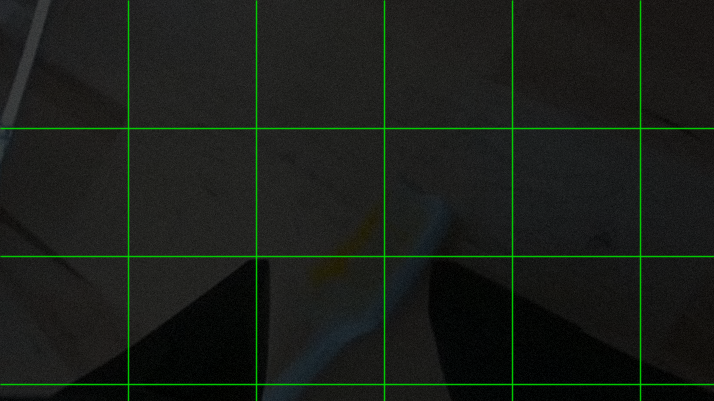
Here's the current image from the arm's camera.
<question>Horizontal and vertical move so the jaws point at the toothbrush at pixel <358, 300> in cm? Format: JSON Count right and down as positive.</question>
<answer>{"right_cm": 0.2, "down_cm": 0.7}</answer>
